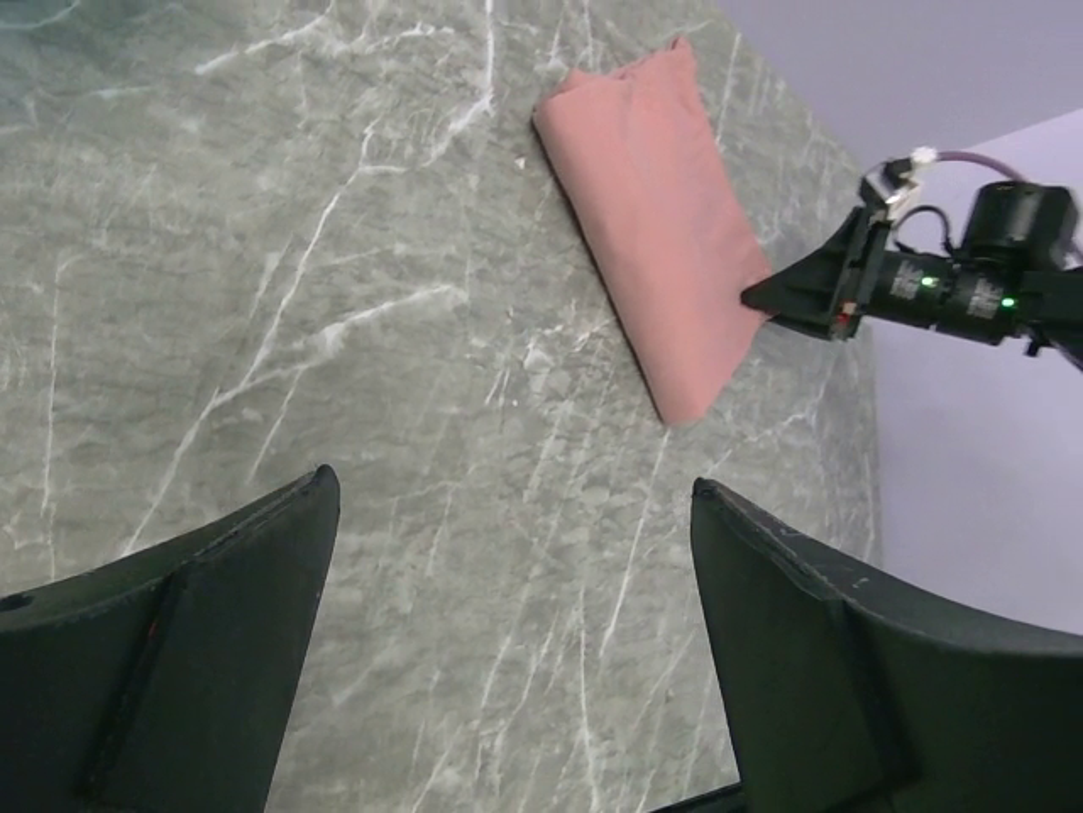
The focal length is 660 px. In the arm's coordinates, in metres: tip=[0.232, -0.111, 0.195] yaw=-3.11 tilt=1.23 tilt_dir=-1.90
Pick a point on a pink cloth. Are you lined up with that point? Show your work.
Pink cloth: pixel (626, 134)
Spot straight below the gripper: (218, 512)
Offset right in the image ≈ 0.231 m
Offset up in the image ≈ 0.271 m
Image right, in the arm's axes = (cos(yaw), sin(yaw)) = (cos(-3.11), sin(-3.11)) = (-1.000, -0.032)
Image up, in the arm's axes = (-sin(yaw), cos(yaw)) = (0.032, -1.000)
Move = offset right × image right + offset up × image up = 0.231 × (-1.000, -0.032) + 0.271 × (0.032, -1.000) = (-0.222, -0.278) m
New position = tip + move = (0.232, -0.111) + (-0.222, -0.278) = (0.010, -0.389) m
Distance to move = √((-0.222)² + (-0.278)²) = 0.356 m
Lined up (within 0.02 m)? 0.356 ≥ 0.02, so no
